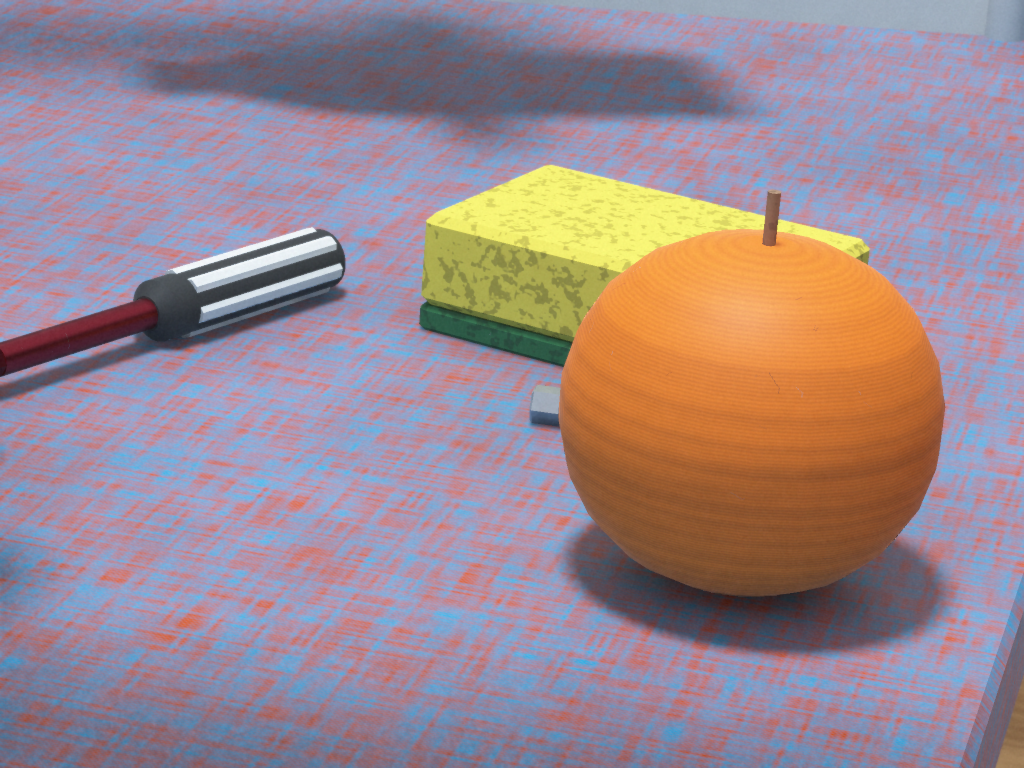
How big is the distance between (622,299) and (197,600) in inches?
3.77

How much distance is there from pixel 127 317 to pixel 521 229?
9.0cm

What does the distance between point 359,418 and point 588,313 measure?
91 mm

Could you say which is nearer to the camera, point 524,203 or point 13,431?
point 13,431

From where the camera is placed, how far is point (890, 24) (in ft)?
3.456

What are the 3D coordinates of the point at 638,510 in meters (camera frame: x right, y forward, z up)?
(0.023, 0.601, -0.023)

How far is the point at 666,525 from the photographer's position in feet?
1.966

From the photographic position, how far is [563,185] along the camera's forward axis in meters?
0.772

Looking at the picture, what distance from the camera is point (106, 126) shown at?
2.907ft

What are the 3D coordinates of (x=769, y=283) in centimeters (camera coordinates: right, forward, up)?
(4.7, 59.8, 1.8)

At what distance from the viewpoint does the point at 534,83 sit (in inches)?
37.78

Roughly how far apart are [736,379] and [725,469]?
16 millimetres

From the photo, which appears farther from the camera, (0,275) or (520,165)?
(520,165)

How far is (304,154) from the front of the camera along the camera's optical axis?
0.875m

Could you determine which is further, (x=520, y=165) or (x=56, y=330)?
(x=520, y=165)

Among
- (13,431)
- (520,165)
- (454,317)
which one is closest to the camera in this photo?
(13,431)

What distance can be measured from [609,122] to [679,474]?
0.346m

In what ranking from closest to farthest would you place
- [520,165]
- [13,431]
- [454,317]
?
[13,431] → [454,317] → [520,165]

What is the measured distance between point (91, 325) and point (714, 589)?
168 millimetres

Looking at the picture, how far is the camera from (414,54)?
3.215 feet

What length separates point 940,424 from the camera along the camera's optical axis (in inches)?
24.07

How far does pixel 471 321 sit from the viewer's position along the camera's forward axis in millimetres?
745

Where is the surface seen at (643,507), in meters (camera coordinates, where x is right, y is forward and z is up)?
(0.024, 0.600, -0.022)
